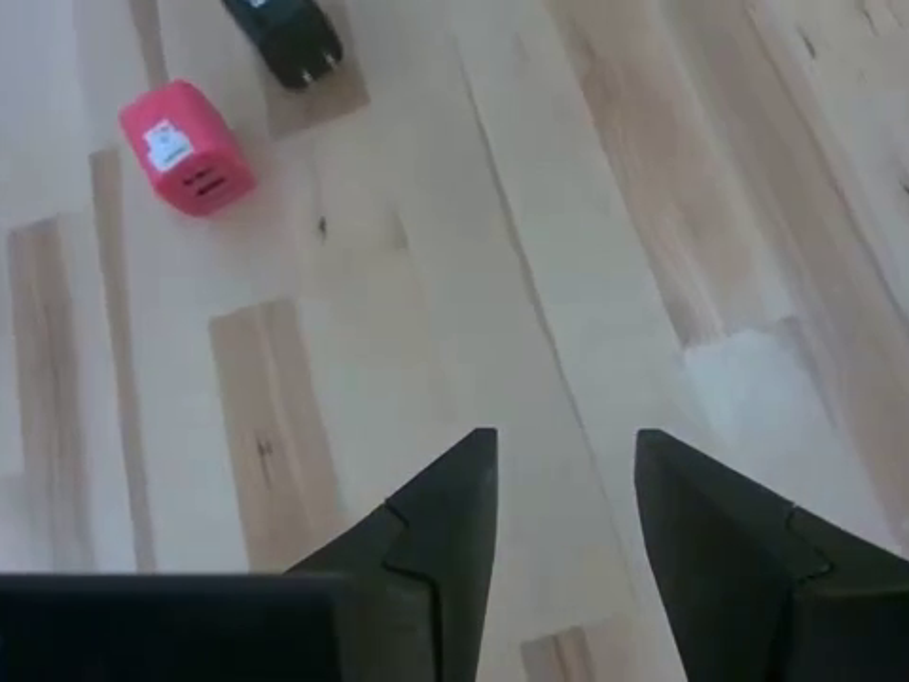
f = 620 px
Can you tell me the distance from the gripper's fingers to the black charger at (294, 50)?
Around 9.1 inches, I'd say.

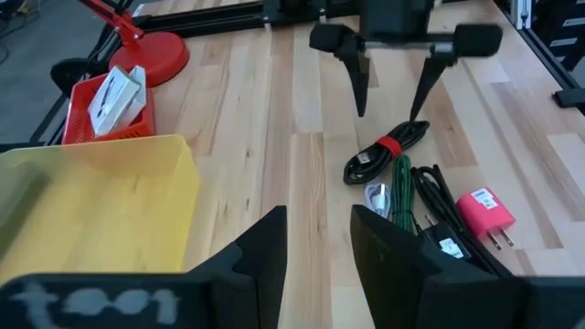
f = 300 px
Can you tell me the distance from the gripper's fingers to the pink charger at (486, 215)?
Around 9.4 inches, I'd say.

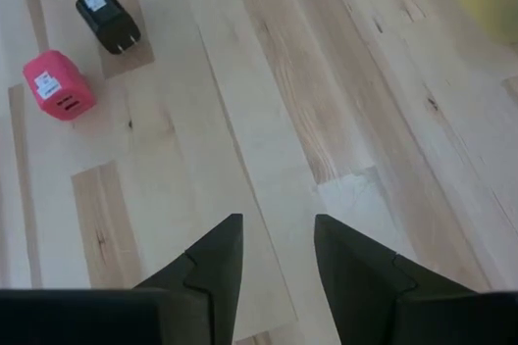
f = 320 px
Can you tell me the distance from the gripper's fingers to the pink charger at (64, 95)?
Around 8.5 inches, I'd say.

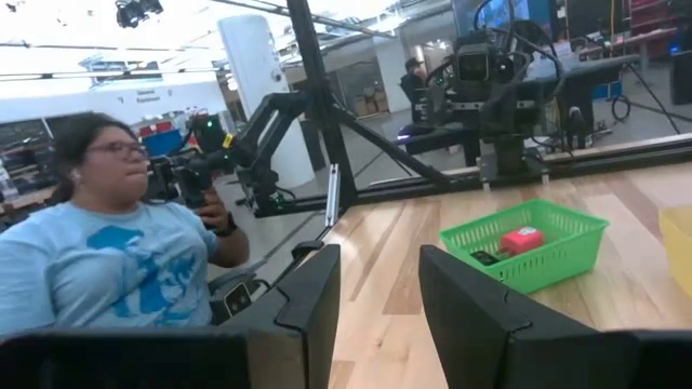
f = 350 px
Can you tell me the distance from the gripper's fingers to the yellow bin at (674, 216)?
Around 15.5 inches, I'd say.

